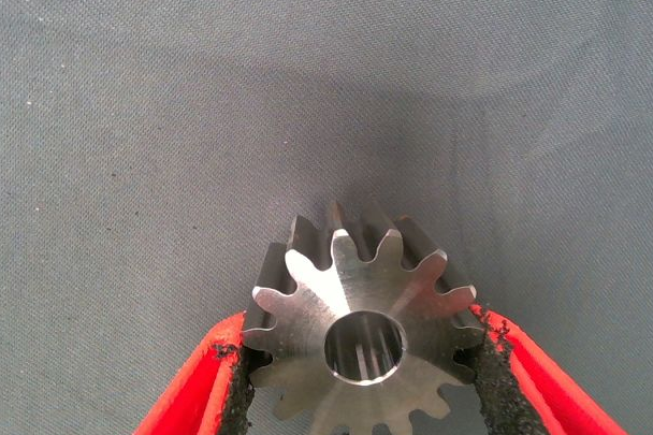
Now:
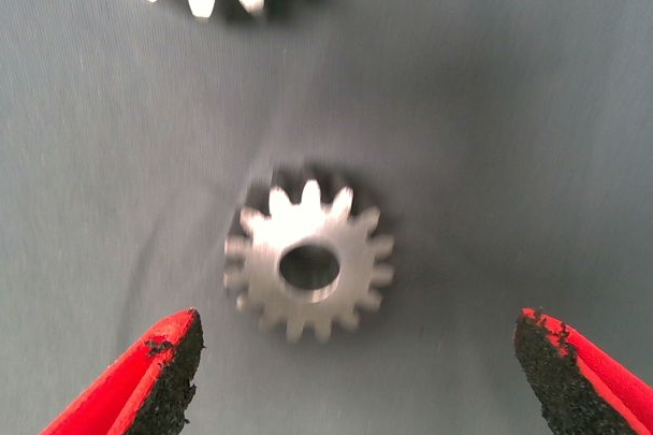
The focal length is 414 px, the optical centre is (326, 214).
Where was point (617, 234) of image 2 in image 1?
out of view
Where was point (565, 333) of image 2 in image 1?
on the gripper
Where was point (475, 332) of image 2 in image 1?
out of view
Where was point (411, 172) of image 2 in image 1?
out of view
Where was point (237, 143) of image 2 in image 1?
[289, 422]
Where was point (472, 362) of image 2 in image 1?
out of view
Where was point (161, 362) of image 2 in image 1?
on the gripper
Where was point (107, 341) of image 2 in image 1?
out of view
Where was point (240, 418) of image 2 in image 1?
out of view
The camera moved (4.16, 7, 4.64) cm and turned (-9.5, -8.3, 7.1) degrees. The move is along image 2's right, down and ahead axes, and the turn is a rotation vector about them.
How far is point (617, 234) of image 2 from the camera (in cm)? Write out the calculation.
Same point in image 1: out of view, so can't triangulate
Depth ≈ 13.3 cm
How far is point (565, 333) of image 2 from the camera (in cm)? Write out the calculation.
Same point in image 1: it moves with the camera, so can't triangulate
Depth ≈ 8.3 cm
